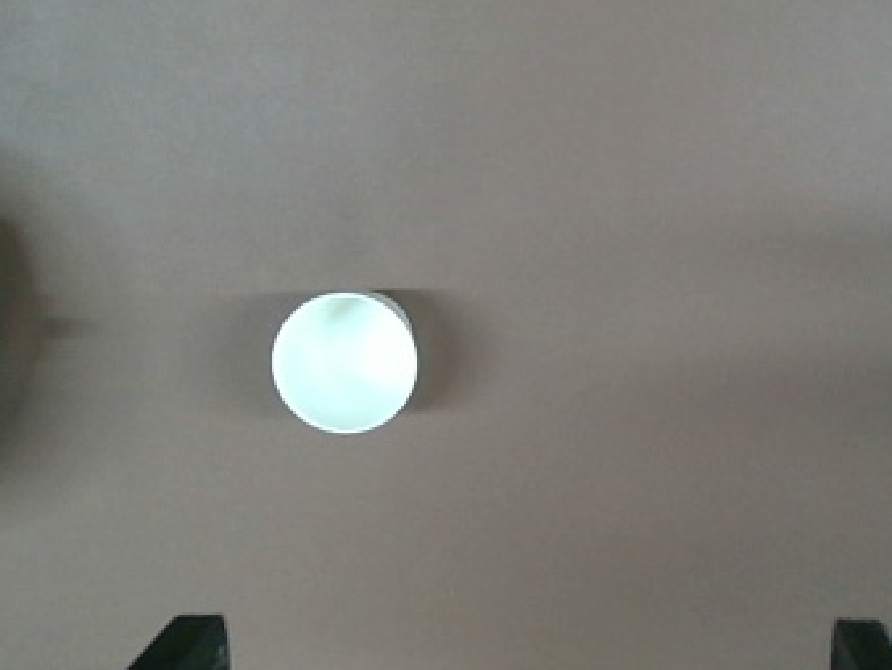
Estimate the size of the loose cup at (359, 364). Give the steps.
Actual size ≈ 7.8 cm
Endpoints: (273, 364), (418, 364)
Size in the image = 418 - 273 = 145 px
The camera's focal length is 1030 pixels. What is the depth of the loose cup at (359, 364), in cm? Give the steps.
Depth = focal length · actual size / size in the image = 1030 · 7.8 / 145 = 55.4 cm
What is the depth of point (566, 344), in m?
0.644
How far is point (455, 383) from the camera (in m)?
0.641
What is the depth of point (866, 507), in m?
0.676
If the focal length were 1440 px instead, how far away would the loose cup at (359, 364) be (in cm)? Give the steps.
Depth = focal length · actual size / size in the image = 1440 · 7.8 / 145 = 77.5 cm
